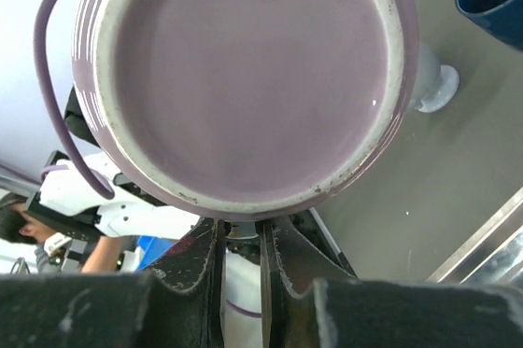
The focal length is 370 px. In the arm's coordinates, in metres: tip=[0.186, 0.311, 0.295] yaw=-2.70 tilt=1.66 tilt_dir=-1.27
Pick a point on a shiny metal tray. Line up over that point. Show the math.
Shiny metal tray: pixel (512, 252)
Spot straight below the gripper: right of the picture
Gap right in the picture ~ -0.009 m
Gap up in the picture ~ 0.083 m
Picture right, in the arm's axes = (cos(yaw), sin(yaw)) = (cos(-2.70), sin(-2.70)) = (-0.904, -0.427)
Picture up, in the arm's axes = (-sin(yaw), cos(yaw)) = (0.427, -0.904)
Move = gap right * picture right + gap up * picture up = -0.009 * (-0.904, -0.427) + 0.083 * (0.427, -0.904) = (0.044, -0.071) m
Target = tip + move = (0.186, 0.311) + (0.044, -0.071) = (0.230, 0.240) m
Length of the move = sqrt(0.044**2 + (-0.071)**2) = 0.084 m
Lined up already (within 0.02 m)? 0.084 >= 0.02, so no
